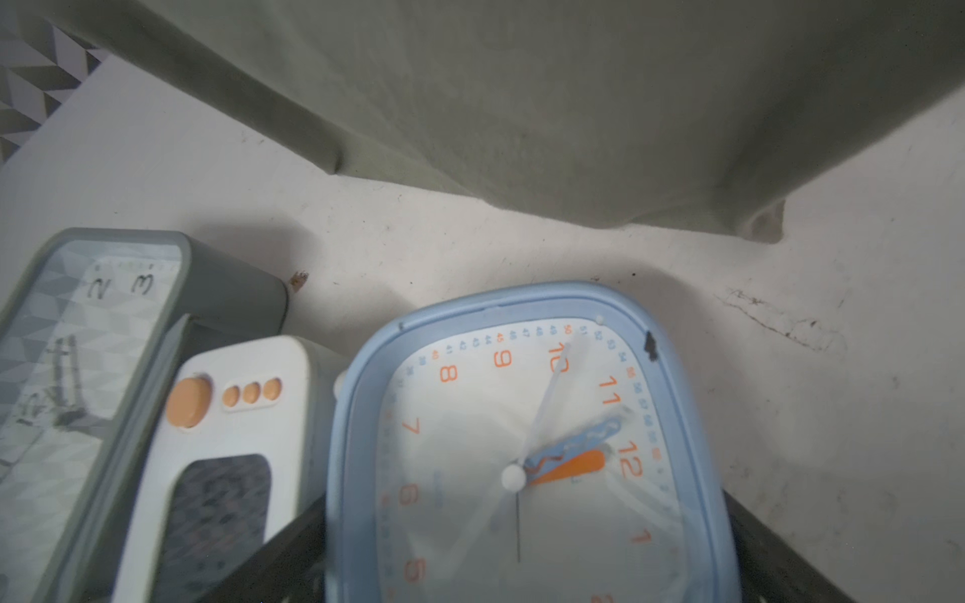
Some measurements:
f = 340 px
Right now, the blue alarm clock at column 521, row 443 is 19 mm from the gripper tips.
